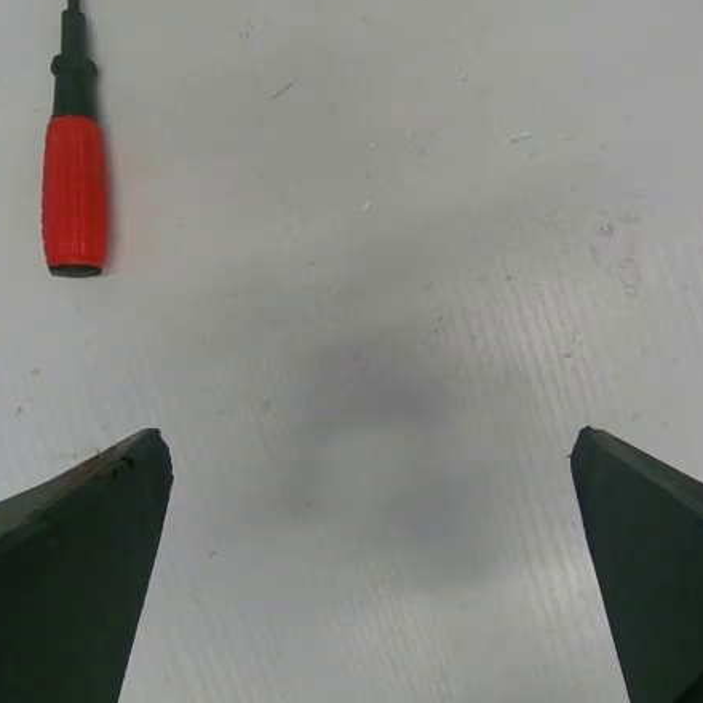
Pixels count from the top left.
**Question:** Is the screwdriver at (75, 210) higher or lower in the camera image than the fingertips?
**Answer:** higher

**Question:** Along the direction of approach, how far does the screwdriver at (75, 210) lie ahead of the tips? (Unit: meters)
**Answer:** 0.118 meters

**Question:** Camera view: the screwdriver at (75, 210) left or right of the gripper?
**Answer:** left

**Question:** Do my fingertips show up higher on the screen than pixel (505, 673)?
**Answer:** yes

